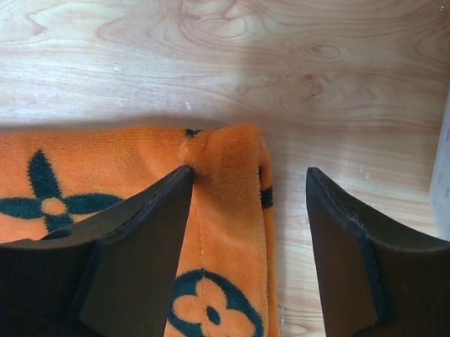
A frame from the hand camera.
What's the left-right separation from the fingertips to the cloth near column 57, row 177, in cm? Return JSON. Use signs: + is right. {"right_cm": -9.1}
